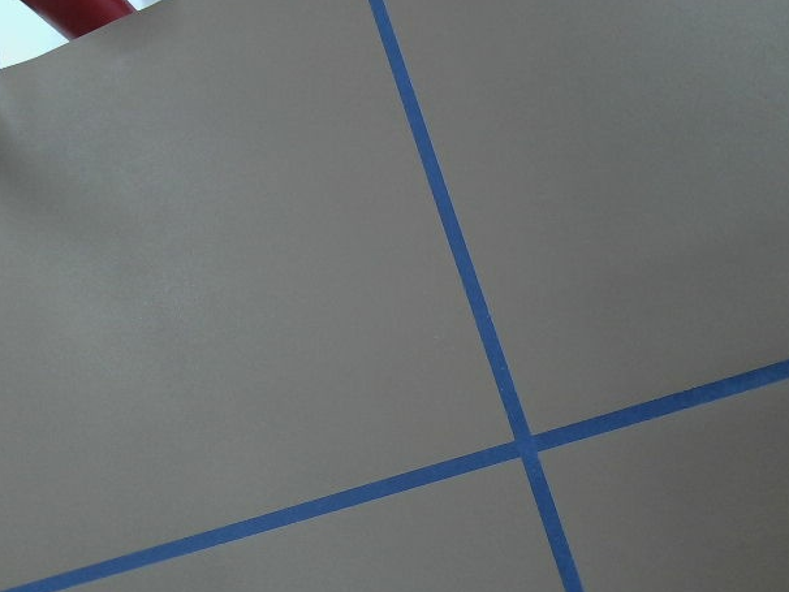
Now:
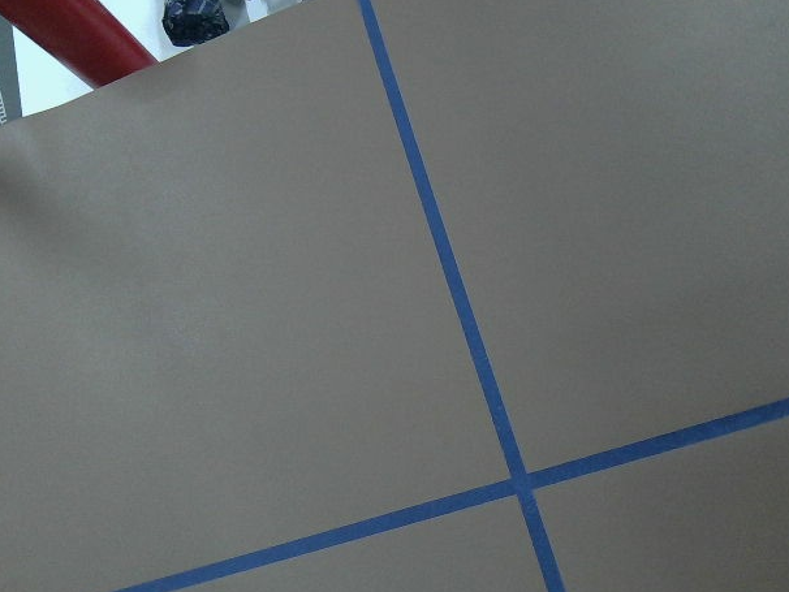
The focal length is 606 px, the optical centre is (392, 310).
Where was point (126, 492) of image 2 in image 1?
[112, 460]
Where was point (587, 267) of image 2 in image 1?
[594, 220]
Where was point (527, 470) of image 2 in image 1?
[532, 432]
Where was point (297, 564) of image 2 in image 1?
[291, 531]
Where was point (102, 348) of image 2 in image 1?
[84, 311]
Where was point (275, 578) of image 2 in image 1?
[268, 546]
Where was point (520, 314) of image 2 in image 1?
[523, 270]
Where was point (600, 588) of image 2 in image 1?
[608, 553]
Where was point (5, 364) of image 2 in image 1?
out of view
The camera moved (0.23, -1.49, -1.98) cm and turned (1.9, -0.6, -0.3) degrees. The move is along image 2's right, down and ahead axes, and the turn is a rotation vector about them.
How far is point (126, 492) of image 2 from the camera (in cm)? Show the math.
In image 1: (112, 460)
Lens distortion: small
With the camera's turn undone = (112, 460) rotated by (-1.9, 0.6, 0.3) degrees = (116, 479)
Shift in y = 479 - 492 = -13 px
Pixels from centre = 479 - 310 = 169 px
Depth = (focal length * move down - pixels from centre * move ahead) / shift = (606 * (-1.49) - 169 * (-1.98)) / (-13) = (-902.94 - (-334.62)) / (-13) = -568.32 / (-13) = 43.7 cm
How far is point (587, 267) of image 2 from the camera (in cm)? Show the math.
In image 1: (594, 220)
Lens distortion: small
With the camera's turn undone = (594, 220) rotated by (-1.9, 0.6, 0.3) degrees = (601, 241)
Shift in y = 241 - 267 = -26 px
Pixels from centre = 241 - 310 = -69 px
Depth = (focal length * move down - pixels from centre * move ahead) / shift = (606 * (-1.49) - (-69) * (-1.98)) / (-26) = (-902.94 - 136.62) / (-26) = -1039.56 / (-26) = 40.0 cm
